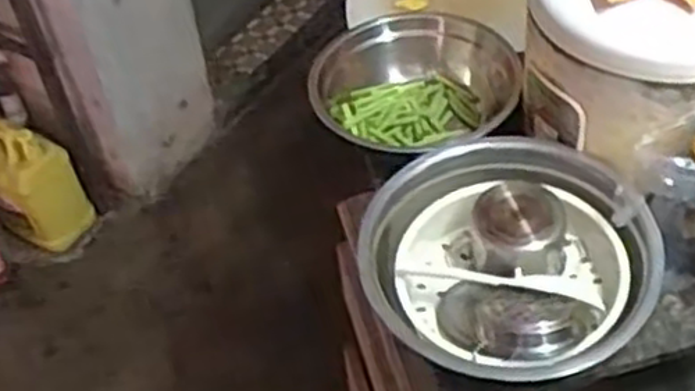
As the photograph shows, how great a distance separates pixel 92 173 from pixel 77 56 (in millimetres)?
270

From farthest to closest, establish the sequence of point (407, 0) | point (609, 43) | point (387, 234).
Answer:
point (407, 0)
point (387, 234)
point (609, 43)

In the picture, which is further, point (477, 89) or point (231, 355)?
point (231, 355)

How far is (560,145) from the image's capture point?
877mm

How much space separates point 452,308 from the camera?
0.87 metres

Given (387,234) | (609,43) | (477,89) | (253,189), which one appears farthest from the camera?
(253,189)

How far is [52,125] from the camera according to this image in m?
1.94

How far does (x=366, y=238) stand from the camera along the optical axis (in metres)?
0.84

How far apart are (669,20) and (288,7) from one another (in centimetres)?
163.6

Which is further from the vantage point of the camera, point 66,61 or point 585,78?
point 66,61

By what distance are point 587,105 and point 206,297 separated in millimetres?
1269

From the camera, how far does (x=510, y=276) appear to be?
32.37 inches

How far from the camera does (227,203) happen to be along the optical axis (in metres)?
2.06

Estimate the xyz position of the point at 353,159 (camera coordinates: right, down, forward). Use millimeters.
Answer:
(15, -82, 2053)

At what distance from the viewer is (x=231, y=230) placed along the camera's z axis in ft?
6.64

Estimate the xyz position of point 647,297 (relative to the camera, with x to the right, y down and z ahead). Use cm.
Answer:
(24.8, 8.4, 74.2)

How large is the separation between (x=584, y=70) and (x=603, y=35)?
37 mm

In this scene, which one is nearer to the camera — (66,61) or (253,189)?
(66,61)

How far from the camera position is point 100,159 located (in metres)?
1.95

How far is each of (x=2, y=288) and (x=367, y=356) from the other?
1.02 metres

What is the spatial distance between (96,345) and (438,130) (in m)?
1.12

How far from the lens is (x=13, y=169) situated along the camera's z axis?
1.82 meters

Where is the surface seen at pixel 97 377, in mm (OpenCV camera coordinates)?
(-492, 359, 1853)
